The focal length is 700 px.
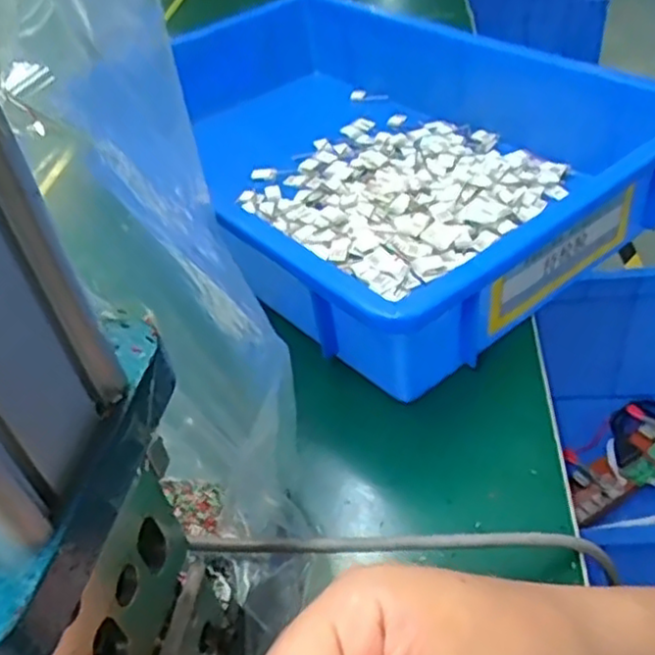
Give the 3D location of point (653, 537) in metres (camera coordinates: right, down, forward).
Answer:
(0.299, 0.193, 0.619)

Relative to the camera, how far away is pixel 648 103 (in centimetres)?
46.7

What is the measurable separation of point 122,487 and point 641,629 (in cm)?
16.5

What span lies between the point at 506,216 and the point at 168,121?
226 millimetres

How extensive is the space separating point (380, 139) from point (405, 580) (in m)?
0.441

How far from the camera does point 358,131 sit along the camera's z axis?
60.2 cm

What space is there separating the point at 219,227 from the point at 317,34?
0.347 metres

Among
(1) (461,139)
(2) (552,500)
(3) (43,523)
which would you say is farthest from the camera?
(1) (461,139)

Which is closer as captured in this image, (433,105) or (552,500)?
(552,500)

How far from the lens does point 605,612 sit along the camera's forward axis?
21.2 cm

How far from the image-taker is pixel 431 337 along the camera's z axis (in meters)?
0.348

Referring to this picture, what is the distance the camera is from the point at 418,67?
60.5 centimetres

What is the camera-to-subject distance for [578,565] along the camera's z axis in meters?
0.296

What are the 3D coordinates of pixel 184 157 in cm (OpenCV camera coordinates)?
(-8.0, -9.5, 40.3)

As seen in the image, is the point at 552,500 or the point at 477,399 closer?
the point at 552,500

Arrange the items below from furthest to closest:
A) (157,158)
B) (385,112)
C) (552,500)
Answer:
1. (385,112)
2. (157,158)
3. (552,500)

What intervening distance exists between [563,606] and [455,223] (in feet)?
1.015

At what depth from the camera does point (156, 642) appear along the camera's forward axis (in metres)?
0.220

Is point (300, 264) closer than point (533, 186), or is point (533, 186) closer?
point (300, 264)

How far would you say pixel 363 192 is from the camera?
0.514m

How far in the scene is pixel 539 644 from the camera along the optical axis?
7.52 inches

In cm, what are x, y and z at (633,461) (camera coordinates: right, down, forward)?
(40.9, 17.8, 90.6)

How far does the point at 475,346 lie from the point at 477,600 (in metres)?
0.196
